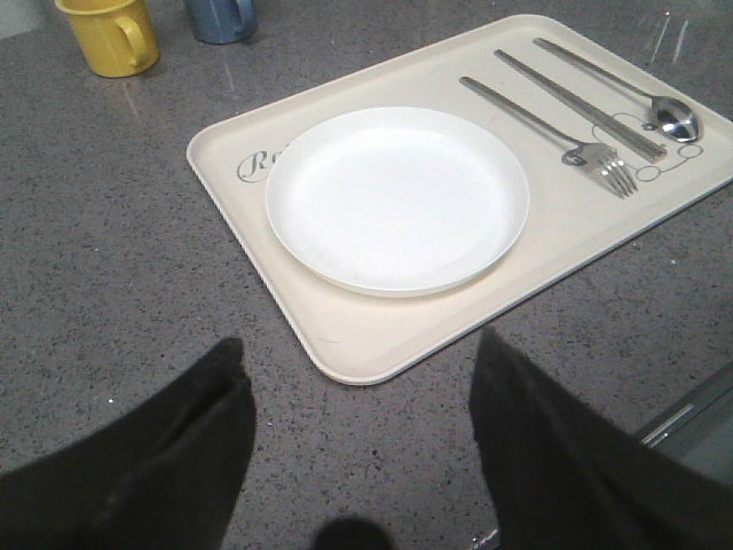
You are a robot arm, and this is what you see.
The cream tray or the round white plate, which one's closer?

The cream tray.

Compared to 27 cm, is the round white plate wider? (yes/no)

No.

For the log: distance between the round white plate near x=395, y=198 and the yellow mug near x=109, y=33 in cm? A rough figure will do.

30 cm.

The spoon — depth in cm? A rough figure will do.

46 cm.

